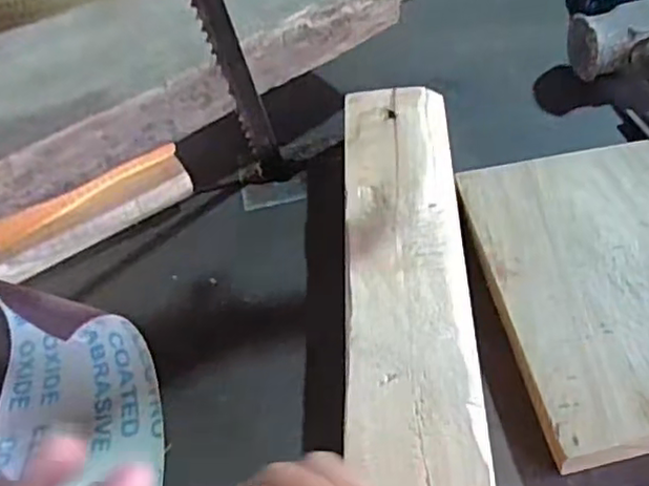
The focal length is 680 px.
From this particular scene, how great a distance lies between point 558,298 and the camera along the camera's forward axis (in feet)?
1.234

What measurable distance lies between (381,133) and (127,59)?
171mm

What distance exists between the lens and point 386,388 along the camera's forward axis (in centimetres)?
34.5

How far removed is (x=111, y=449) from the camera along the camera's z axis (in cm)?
38.8

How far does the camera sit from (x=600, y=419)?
327 mm

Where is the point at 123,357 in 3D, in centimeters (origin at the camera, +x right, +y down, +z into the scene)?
(-11.5, 6.7, 40.8)

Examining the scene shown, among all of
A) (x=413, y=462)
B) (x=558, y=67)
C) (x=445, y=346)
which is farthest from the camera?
(x=558, y=67)

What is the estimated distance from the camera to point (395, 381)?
34.7cm

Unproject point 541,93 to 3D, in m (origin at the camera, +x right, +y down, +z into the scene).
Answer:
(0.172, -0.118, 0.525)

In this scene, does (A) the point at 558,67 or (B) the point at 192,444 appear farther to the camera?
(A) the point at 558,67

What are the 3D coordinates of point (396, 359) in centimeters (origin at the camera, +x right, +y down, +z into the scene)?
(3.8, 6.2, 35.5)

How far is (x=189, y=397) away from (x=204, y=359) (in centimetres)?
2.5

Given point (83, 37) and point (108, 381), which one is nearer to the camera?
point (108, 381)

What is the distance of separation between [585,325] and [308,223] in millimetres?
205

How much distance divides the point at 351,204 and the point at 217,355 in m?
0.124

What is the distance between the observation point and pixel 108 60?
0.466 m

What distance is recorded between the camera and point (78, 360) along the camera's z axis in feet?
1.392

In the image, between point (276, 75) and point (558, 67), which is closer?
point (276, 75)

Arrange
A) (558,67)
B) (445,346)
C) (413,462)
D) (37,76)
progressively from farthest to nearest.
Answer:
(558,67) > (37,76) > (445,346) > (413,462)

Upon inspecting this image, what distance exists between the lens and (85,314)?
395 millimetres

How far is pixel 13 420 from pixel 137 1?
0.948 ft

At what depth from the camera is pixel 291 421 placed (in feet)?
1.259

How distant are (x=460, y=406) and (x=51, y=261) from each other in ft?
0.962
